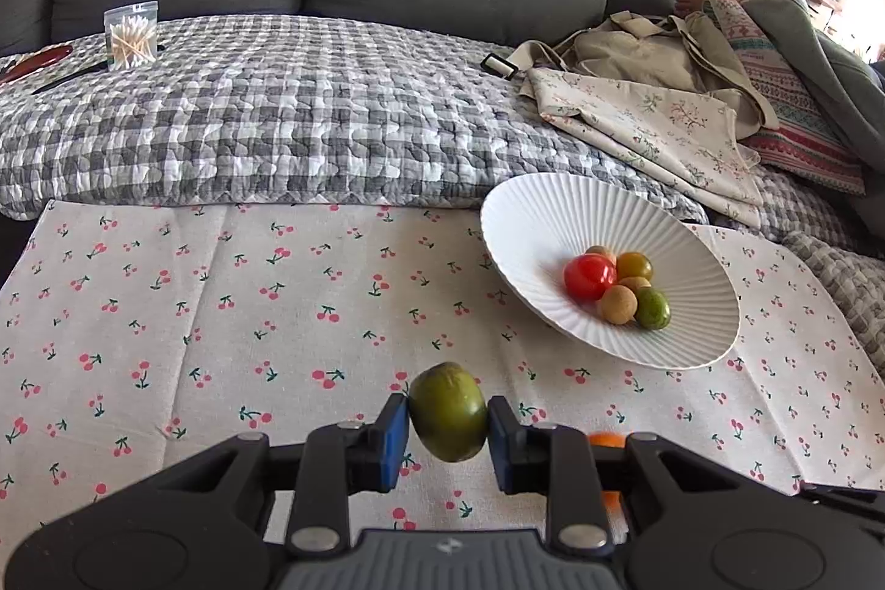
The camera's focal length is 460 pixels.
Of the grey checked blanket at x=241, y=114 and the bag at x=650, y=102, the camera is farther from the bag.
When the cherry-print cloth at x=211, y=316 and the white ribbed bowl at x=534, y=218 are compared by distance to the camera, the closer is the cherry-print cloth.
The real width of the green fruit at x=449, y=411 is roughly 1.0 inches.
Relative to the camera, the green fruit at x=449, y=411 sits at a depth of 5.6 inches.
